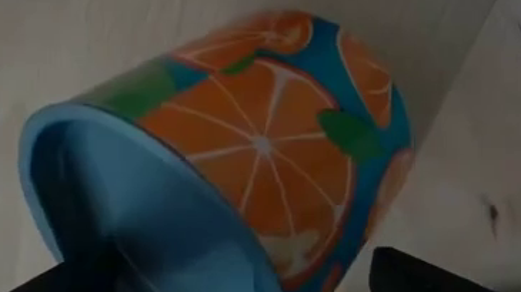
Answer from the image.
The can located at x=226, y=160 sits 3 in from the camera.
